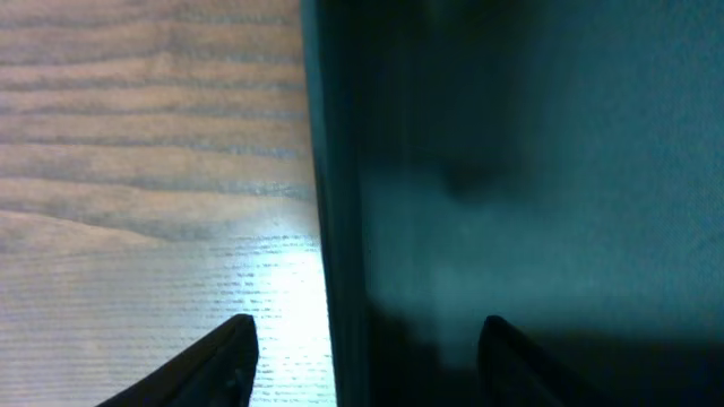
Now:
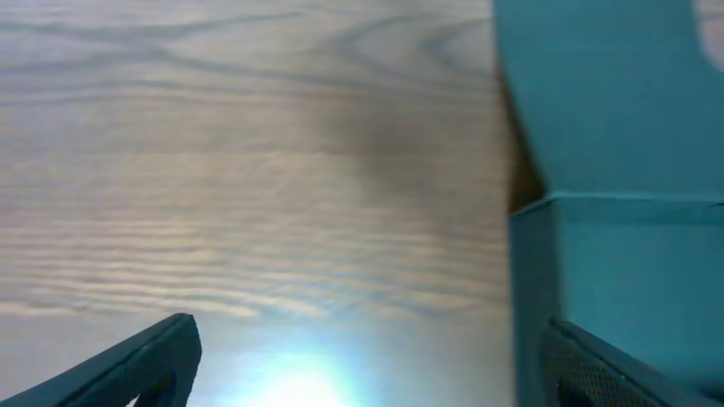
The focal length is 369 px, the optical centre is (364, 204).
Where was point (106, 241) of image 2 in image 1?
out of view
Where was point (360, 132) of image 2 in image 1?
out of view
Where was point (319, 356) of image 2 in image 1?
out of view
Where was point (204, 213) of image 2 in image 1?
out of view
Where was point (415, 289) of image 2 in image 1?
[139, 188]
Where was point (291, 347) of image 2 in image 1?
out of view
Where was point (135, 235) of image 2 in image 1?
out of view
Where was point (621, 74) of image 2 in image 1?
out of view
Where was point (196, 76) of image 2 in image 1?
out of view
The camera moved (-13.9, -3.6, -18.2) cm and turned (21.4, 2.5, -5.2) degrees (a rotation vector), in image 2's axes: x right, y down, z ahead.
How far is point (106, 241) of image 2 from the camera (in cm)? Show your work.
Match in image 1: out of view, so can't triangulate
Estimated depth ≈ 32.7 cm
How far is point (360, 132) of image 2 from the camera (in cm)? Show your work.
Match in image 1: out of view, so can't triangulate
Estimated depth ≈ 34.3 cm
